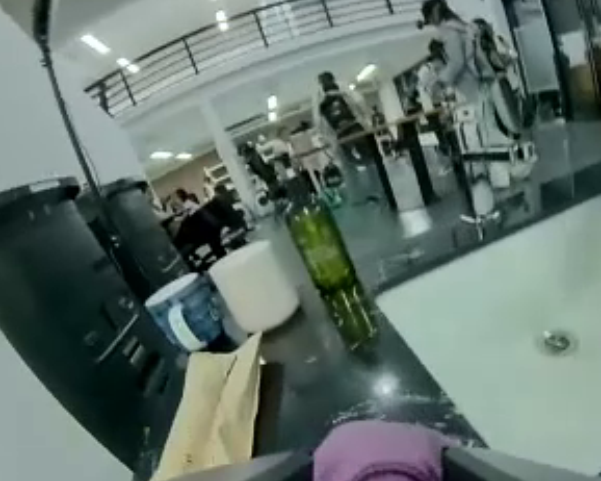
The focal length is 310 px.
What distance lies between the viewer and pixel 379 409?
0.186 meters

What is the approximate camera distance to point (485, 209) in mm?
414

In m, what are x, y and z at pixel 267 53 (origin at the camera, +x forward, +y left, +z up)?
(5.136, 0.655, 3.122)

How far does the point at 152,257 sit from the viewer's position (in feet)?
5.569

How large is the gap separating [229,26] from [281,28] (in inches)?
33.79

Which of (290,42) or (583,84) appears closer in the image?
(583,84)

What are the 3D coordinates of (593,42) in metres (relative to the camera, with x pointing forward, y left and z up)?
(3.003, -3.890, 3.134)

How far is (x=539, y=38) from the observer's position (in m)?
3.854

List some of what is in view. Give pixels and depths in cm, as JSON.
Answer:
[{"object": "faucet", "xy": [481, 188], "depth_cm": 40.9}]

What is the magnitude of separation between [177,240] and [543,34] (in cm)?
596.4

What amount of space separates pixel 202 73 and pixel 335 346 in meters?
5.809

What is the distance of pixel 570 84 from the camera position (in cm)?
361.2

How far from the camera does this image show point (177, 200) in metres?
3.782

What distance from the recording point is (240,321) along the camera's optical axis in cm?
37.3

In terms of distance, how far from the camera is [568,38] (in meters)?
3.367

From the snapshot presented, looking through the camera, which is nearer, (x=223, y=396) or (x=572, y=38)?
(x=223, y=396)

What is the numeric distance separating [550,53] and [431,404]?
20.085 ft

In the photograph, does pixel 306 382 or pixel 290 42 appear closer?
pixel 306 382
